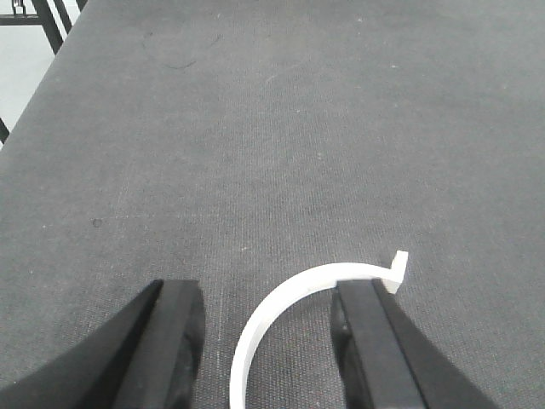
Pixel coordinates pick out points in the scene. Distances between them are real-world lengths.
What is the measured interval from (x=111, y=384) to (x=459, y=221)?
34.1 cm

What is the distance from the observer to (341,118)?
0.447 metres

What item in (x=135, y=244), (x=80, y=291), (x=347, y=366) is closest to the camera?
(x=347, y=366)

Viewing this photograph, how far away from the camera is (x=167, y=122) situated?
0.449 meters

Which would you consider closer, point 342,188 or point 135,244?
point 135,244

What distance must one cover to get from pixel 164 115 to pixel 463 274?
325 millimetres

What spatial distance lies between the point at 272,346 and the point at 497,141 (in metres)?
0.301

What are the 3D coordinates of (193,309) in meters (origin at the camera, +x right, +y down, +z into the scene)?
(-0.016, 0.029, 0.096)

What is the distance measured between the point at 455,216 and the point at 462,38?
0.993 feet

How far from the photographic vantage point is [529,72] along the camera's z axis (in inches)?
19.54

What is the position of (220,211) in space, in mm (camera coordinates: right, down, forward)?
(-38, 25, 366)

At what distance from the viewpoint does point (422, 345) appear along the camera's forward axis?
0.264ft

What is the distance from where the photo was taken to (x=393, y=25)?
0.575 m

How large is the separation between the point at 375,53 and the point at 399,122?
13.3 centimetres

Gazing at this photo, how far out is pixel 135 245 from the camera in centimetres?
34.4

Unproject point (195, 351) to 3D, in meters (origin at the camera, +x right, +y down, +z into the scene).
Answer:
(-0.015, 0.038, 0.096)

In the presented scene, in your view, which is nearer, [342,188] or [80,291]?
[80,291]

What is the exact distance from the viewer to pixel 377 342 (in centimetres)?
8.0

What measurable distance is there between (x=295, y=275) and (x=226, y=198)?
96 millimetres

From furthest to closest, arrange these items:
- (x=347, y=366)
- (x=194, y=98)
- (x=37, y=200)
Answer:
(x=194, y=98), (x=37, y=200), (x=347, y=366)

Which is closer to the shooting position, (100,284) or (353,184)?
(100,284)

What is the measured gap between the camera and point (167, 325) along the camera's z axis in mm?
88

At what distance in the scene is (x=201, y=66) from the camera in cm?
51.8
